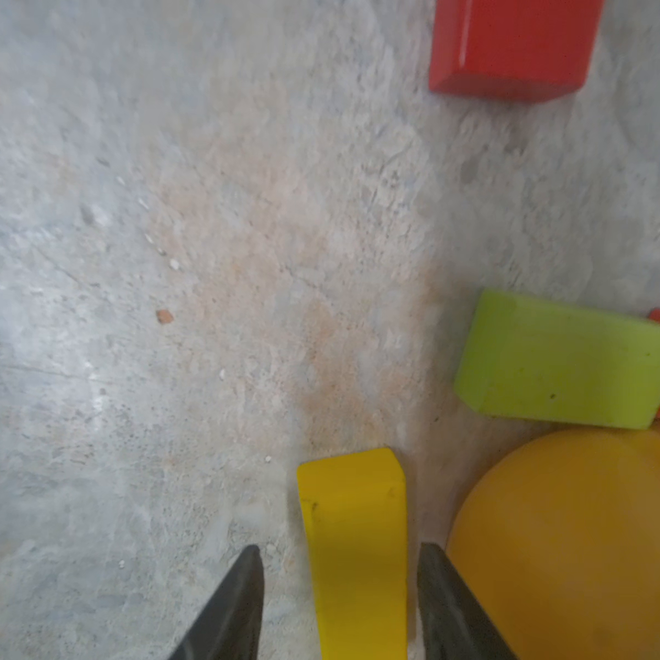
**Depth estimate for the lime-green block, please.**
About 3.9 in from the camera.

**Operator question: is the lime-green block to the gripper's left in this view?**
no

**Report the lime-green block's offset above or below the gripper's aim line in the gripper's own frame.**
You need 1.6 in up.

